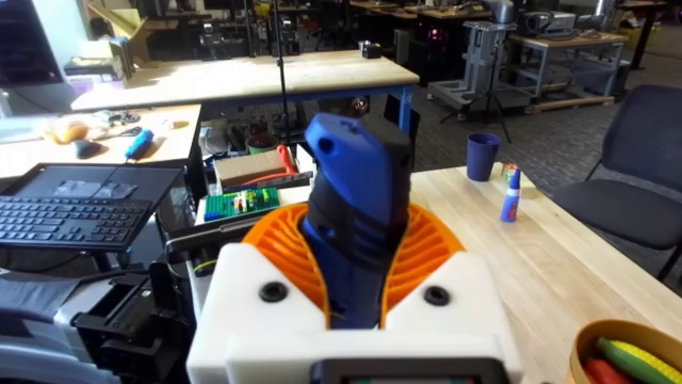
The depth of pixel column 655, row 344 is 0.455 meters.
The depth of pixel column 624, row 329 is 0.474 meters.
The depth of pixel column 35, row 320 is 0.359 meters.
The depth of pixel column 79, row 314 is 0.351 meters.
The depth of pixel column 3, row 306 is 0.362 meters.
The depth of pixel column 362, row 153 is 0.118 meters.
